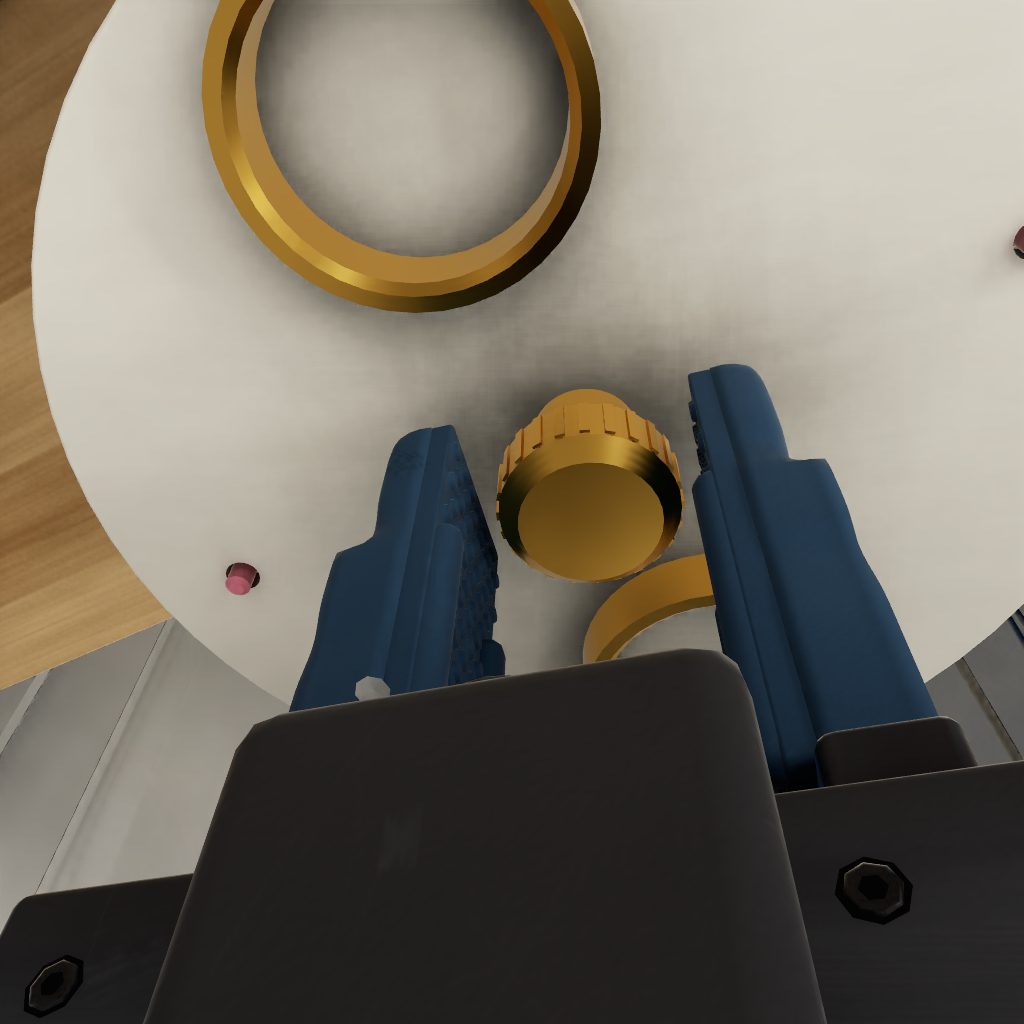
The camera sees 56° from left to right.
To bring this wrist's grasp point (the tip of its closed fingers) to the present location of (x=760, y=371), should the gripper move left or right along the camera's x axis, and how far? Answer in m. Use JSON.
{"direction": "right", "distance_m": 0.029}

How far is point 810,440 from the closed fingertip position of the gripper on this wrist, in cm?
4.2

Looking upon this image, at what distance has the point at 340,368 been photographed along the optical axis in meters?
0.164

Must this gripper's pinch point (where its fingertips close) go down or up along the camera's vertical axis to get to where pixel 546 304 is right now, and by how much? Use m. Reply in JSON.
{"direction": "up", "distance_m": 0.027}

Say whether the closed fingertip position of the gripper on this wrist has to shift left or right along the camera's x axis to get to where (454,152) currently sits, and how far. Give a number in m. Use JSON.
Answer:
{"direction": "left", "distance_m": 0.021}

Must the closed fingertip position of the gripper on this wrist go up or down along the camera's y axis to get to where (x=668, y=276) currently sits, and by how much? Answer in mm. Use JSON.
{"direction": "up", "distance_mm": 30}

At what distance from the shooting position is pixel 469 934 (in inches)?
1.74

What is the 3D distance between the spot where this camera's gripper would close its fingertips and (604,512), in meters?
0.015

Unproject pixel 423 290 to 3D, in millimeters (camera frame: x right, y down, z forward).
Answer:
(-13, -33, 143)

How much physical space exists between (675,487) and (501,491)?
2.6 centimetres

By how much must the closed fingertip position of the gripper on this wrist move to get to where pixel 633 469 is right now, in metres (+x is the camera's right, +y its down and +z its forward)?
(0.006, 0.001, -0.017)

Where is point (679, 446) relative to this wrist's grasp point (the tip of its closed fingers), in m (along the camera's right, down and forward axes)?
(0.017, -0.005, 0.013)

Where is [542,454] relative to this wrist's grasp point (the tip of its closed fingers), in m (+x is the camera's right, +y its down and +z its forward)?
(-0.008, -0.002, -0.016)

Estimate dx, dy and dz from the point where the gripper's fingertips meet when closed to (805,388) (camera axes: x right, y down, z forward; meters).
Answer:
(0.037, -0.014, 0.005)

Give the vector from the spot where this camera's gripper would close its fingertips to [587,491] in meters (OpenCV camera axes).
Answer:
(-0.001, 0.004, -0.015)

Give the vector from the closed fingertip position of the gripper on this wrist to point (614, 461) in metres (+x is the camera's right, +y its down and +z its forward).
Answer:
(0.003, 0.000, -0.018)

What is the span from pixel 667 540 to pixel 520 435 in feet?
0.092

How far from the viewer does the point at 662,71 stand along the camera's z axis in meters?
0.135

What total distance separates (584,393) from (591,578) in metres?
0.031

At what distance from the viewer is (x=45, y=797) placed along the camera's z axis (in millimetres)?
675
